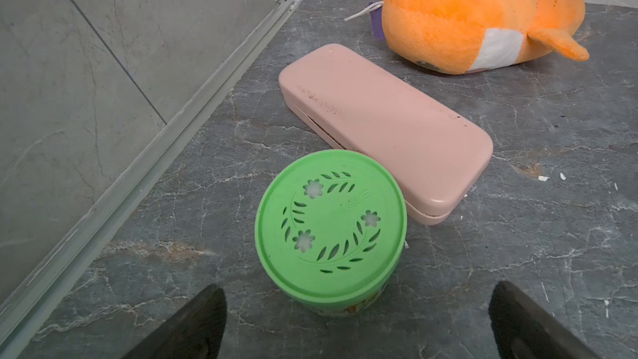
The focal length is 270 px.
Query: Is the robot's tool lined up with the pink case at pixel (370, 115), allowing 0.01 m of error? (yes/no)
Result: no
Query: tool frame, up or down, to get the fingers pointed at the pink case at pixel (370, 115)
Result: up
